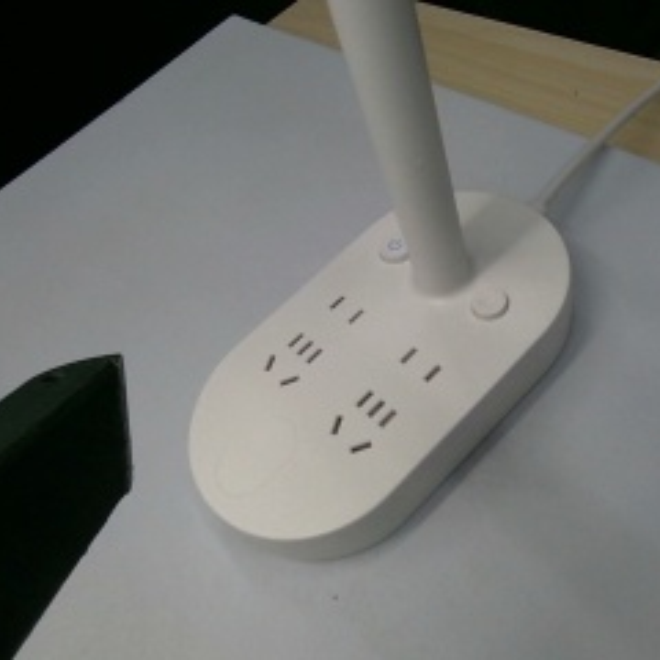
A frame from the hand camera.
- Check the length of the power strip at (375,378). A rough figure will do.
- 17 centimeters.
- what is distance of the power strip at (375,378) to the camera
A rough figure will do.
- 23 centimeters.
